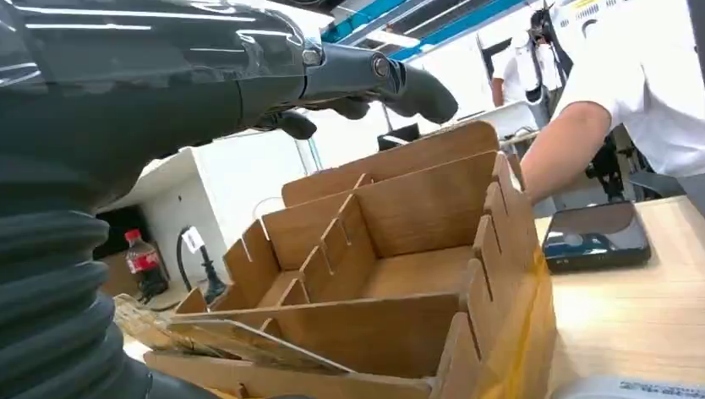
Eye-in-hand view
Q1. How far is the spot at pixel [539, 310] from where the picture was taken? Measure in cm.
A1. approx. 20.4 cm

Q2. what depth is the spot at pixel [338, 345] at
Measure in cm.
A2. approx. 17.2 cm

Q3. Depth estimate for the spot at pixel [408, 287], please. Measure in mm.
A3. approx. 225 mm

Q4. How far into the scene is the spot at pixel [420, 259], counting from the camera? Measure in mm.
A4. approx. 245 mm

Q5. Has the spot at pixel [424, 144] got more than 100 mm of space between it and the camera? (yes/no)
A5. yes

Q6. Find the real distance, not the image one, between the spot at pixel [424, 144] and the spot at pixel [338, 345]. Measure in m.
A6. approx. 0.143 m

